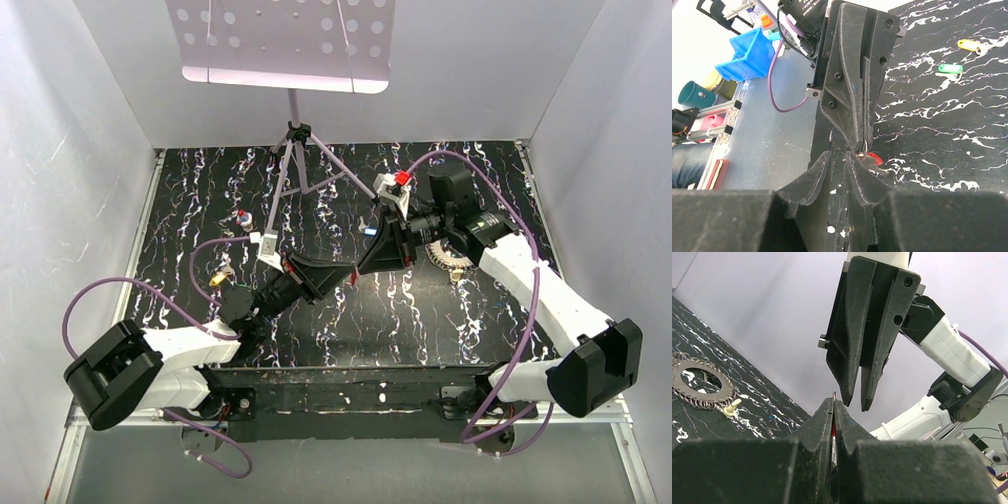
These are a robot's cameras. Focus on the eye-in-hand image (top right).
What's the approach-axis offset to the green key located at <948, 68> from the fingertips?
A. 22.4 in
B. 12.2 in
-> B
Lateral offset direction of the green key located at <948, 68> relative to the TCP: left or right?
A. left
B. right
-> B
